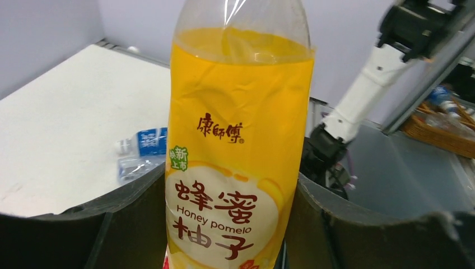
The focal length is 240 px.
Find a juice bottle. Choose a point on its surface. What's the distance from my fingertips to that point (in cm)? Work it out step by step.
Where the fingertips would meet: pixel (227, 165), depth ~ 14.9 cm
Juice bottle: pixel (241, 63), depth ~ 7.1 cm
Forward = object depth - fingertip depth = 7.1 - 14.9 = -7.8 cm
Right of the fingertips ~ 0.7 cm
Down from the fingertips ~ -3.9 cm
Straight-line distance = sqrt(forward**2 + right**2 + down**2) = sqrt((-7.8)**2 + 0.7**2 + (-3.9)**2) = 8.7 cm
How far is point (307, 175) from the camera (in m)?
0.59
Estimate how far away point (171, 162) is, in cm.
8.6
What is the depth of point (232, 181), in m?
0.08
